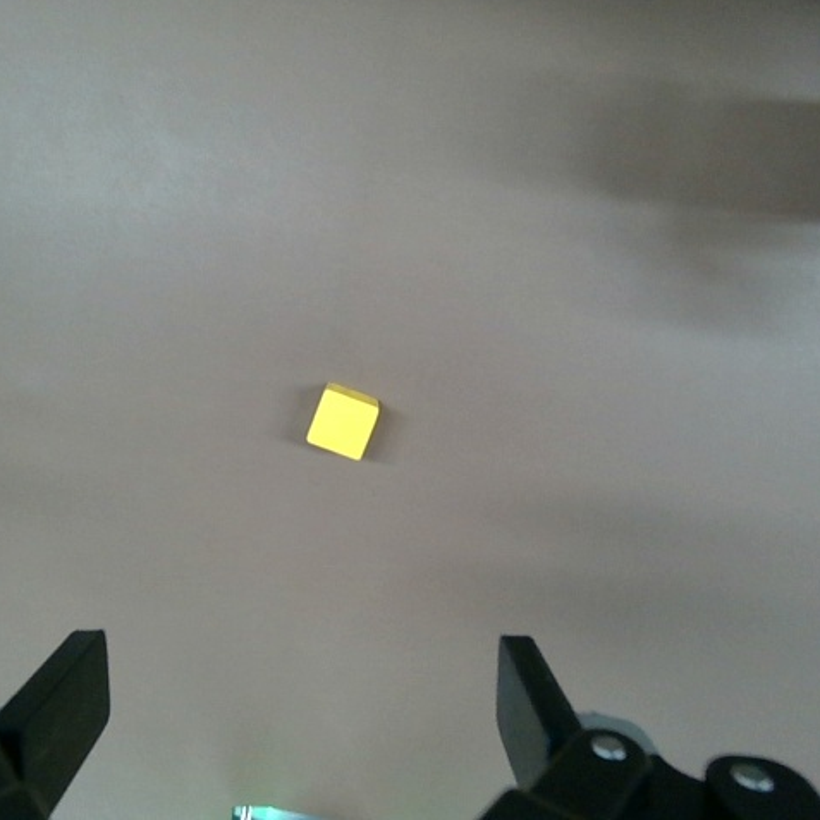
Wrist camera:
Lining the jaws up with the yellow block near (346, 415) requires a translation of 0.9 centimeters right and 0.9 centimeters up.
Ignoring sideways offset, the yellow block near (346, 415) is ahead of the fingertips along the gripper's pointing direction by 40.6 centimeters.
